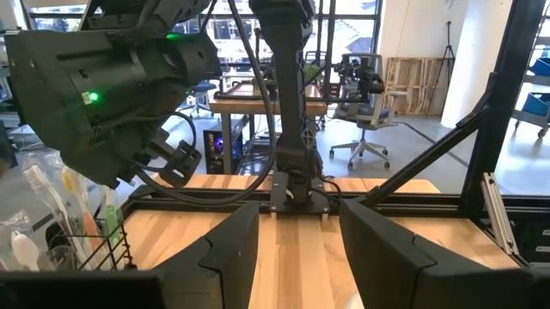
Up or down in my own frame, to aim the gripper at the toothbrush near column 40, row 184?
Down.
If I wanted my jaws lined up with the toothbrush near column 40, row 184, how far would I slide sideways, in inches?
Left: 12.4 inches.
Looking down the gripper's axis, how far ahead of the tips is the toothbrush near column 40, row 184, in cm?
22.2 centimeters.
